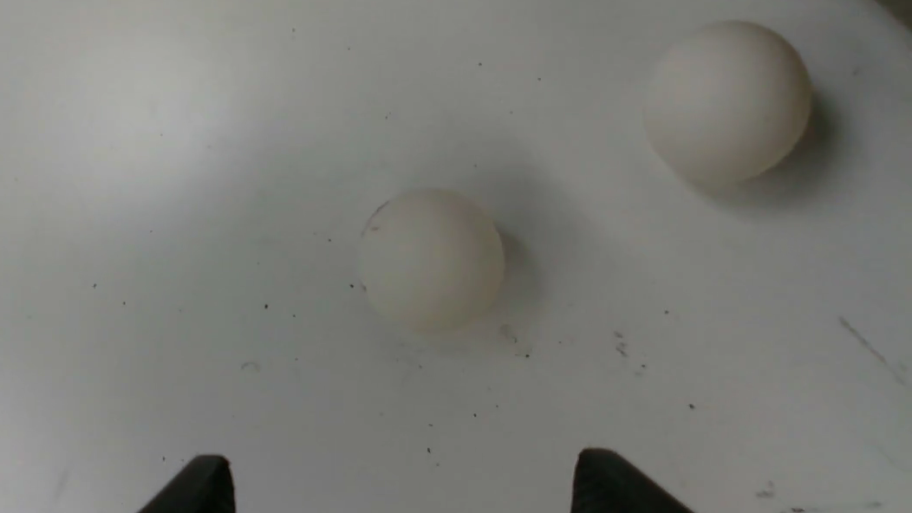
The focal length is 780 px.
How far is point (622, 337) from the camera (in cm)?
23.1
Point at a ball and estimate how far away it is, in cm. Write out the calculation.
Position in the image: (432, 246)
Edges: (359, 260), (504, 260)
Apparent span = 504 - 359 = 145 px
Physical span ≈ 4.2 cm
Depth = focal length · physical span / apparent span = 780 · 4.2 / 145 = 22.6 cm
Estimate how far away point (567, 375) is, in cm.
23.3
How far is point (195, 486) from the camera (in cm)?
10.4
